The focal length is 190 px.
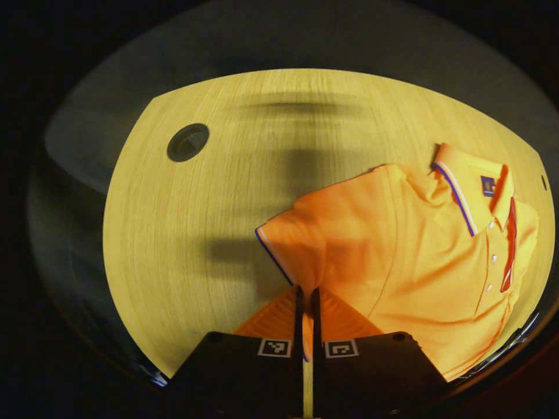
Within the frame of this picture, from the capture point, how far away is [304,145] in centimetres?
16.2

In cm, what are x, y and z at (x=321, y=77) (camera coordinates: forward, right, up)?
(18.0, 4.6, 19.6)

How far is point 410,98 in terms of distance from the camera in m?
0.16

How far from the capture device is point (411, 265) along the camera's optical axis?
0.12 meters

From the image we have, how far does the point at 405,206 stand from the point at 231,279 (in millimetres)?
168

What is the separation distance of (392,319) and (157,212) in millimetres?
261

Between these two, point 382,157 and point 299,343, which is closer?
point 299,343

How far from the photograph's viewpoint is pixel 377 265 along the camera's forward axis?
0.13 metres

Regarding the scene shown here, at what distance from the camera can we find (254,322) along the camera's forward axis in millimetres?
88

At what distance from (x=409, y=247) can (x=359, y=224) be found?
53 mm

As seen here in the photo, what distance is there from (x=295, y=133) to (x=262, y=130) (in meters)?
0.03

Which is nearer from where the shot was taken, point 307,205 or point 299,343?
point 299,343

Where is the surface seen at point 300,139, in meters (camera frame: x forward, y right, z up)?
(0.163, 0.018, 0.074)

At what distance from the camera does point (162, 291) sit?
152 millimetres

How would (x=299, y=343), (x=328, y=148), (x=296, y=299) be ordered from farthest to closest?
(x=328, y=148) > (x=296, y=299) > (x=299, y=343)

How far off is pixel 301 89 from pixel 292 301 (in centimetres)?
24.2

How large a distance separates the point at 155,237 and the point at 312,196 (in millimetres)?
166

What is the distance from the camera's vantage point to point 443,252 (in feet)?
0.40

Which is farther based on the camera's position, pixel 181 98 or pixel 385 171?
pixel 181 98

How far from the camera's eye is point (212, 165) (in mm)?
169

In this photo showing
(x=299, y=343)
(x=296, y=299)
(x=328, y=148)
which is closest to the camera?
(x=299, y=343)

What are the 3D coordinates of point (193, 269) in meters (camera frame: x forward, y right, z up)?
(0.152, -0.082, -0.061)

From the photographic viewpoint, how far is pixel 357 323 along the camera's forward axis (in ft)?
0.26
